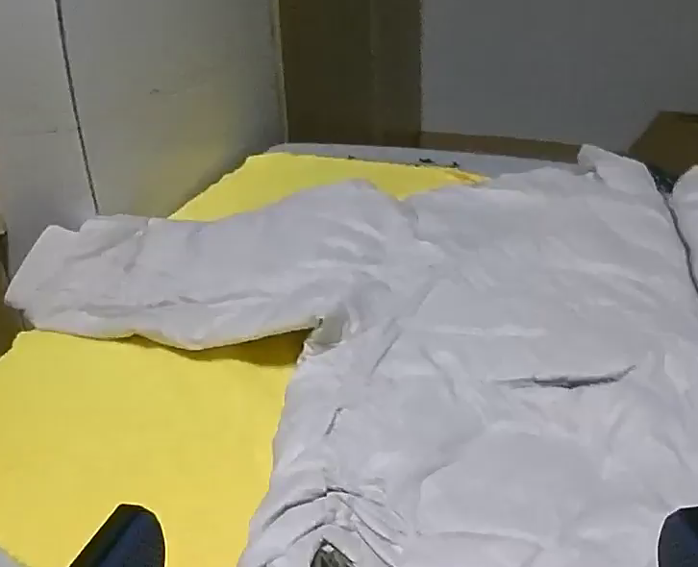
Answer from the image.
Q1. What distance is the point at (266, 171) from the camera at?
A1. 85.7 cm

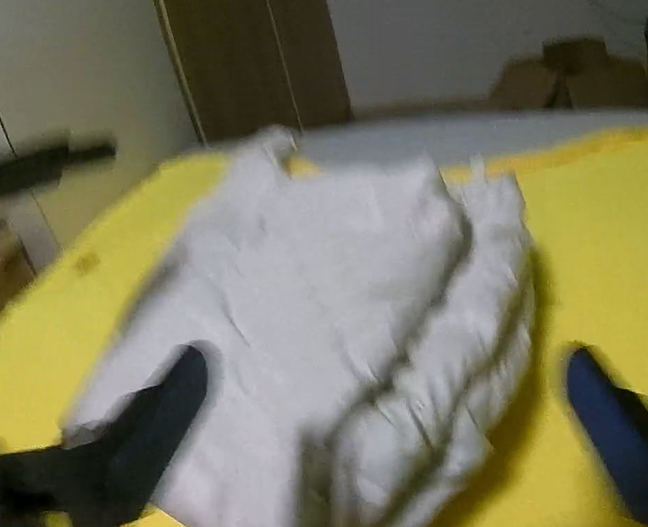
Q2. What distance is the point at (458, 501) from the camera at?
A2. 21.0 cm

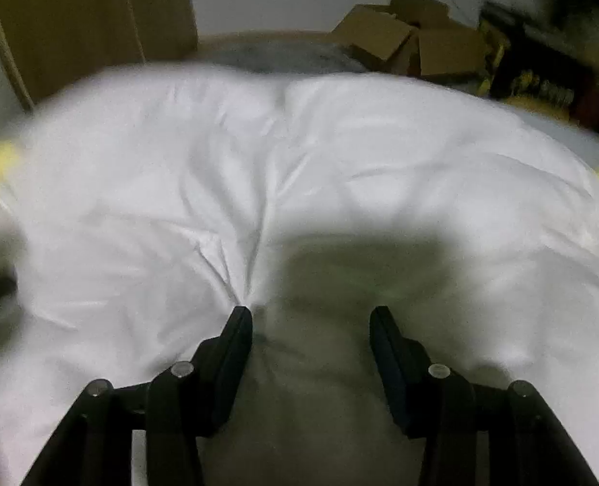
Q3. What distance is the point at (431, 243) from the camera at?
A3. 14.1 cm

